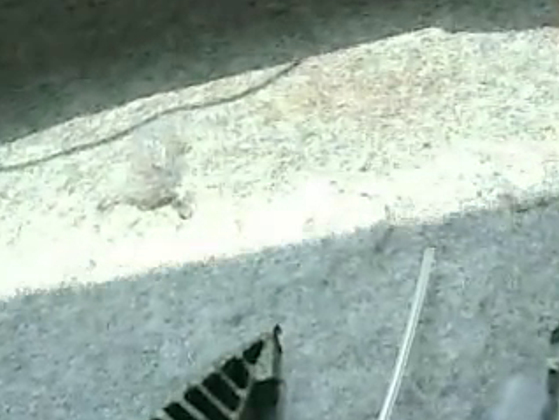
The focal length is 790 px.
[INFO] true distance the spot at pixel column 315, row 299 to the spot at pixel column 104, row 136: 13.2cm.
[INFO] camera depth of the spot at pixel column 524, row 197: 26.5cm.
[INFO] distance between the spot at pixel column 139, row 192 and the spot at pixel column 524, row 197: 14.5cm.
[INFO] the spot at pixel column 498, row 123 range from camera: 28.9cm.
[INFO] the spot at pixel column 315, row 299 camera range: 26.0cm.
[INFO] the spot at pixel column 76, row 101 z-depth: 35.9cm.
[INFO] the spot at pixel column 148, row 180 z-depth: 31.5cm.
